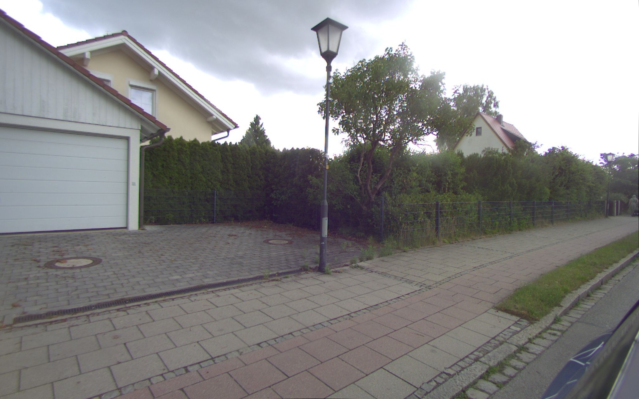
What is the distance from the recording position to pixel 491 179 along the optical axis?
1328cm

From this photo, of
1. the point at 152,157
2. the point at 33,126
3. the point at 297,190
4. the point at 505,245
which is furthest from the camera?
the point at 297,190

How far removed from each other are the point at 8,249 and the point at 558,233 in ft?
49.0

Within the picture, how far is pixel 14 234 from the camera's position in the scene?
276 inches

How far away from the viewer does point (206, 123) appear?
53.2ft

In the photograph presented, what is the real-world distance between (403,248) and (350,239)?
1.49 m

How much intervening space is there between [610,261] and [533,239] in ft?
9.96

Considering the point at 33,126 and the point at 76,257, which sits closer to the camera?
the point at 76,257

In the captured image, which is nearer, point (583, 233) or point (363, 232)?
point (363, 232)

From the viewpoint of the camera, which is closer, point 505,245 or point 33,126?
point 33,126

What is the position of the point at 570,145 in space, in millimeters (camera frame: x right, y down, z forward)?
(14852, -2834, 19213)

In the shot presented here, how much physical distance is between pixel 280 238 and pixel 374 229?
96.1 inches

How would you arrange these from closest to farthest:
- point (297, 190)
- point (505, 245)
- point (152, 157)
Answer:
point (505, 245) < point (152, 157) < point (297, 190)

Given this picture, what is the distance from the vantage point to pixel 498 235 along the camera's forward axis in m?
10.4

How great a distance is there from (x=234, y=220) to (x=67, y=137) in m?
5.43

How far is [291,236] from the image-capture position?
888 cm

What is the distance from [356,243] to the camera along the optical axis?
26.2ft

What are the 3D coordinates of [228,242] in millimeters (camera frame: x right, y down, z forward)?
(-2017, 1047, 7673)

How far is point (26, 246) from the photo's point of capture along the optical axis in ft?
20.1

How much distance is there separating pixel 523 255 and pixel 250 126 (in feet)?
106

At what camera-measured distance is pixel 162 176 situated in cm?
1014

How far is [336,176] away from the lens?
8.96 meters

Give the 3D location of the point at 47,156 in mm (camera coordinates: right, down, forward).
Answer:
(-6044, -863, 7446)
